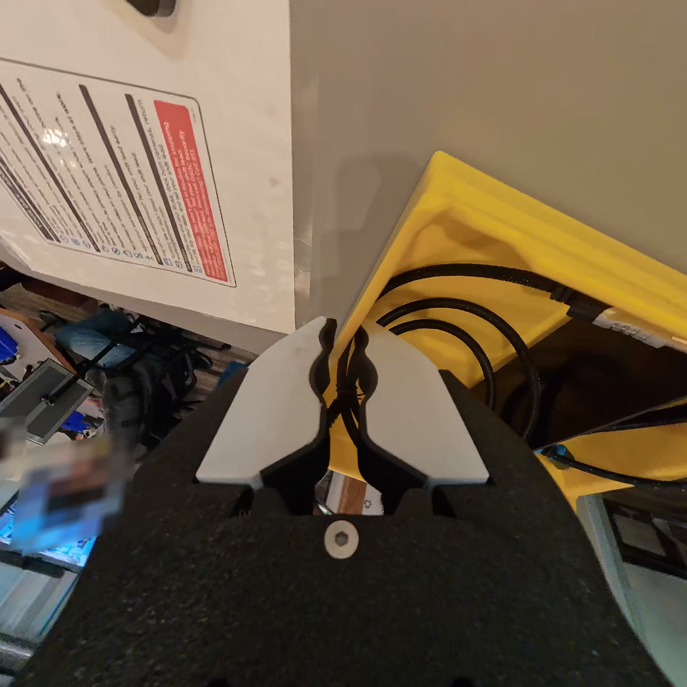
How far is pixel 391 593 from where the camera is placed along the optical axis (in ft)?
0.14

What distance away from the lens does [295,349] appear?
0.10 metres

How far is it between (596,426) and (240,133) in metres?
0.25

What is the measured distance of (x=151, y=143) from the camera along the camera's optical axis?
0.571ft

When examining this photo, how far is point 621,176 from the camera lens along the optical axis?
0.452ft

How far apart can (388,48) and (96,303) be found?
2.98 meters

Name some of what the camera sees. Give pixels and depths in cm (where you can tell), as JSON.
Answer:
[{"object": "red block", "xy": [192, 190], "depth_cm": 19.1}, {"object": "pale table", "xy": [447, 93], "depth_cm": 13.0}, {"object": "yellow plastic bin", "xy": [482, 230], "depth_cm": 9.0}, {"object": "coiled black braided cable", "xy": [463, 270]}]

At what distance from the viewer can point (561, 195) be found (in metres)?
0.15

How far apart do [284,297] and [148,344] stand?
199.1 cm

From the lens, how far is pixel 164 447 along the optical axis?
7.0cm

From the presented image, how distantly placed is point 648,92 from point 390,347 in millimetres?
149

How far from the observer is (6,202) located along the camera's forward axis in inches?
9.19

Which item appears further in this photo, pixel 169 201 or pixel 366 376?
pixel 169 201

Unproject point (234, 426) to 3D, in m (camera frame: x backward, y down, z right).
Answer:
(-0.075, 0.022, -0.028)

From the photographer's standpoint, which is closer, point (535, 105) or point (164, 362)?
point (535, 105)

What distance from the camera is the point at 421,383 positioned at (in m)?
0.09

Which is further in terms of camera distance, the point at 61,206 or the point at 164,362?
the point at 164,362

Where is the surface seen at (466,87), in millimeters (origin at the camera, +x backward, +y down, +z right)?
(-127, -113, 54)
